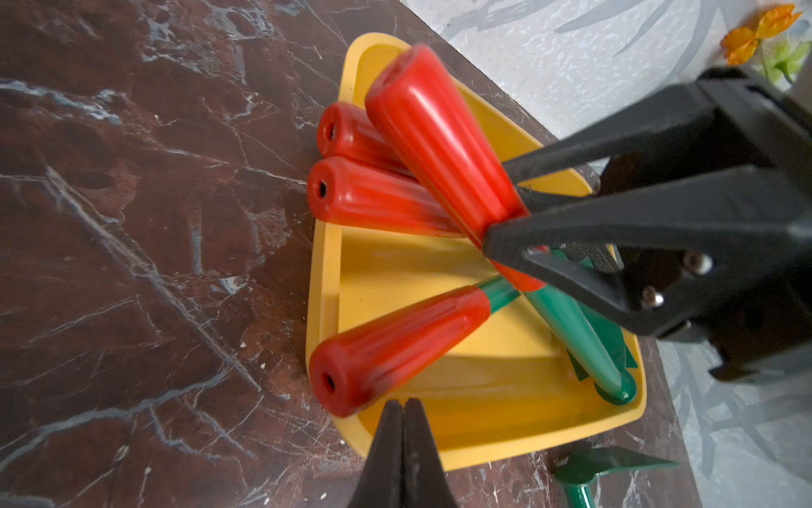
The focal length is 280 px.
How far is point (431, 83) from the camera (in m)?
0.08
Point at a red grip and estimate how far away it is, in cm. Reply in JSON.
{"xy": [376, 355], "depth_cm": 9.9}
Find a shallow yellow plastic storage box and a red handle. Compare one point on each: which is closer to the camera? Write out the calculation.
Shallow yellow plastic storage box: at (503, 396), depth ≈ 25.2 cm
Red handle: at (421, 117), depth ≈ 8.1 cm
Comparison: 8.1 < 25.2
Answer: red handle
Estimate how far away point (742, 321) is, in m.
0.10
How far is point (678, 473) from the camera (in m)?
0.46
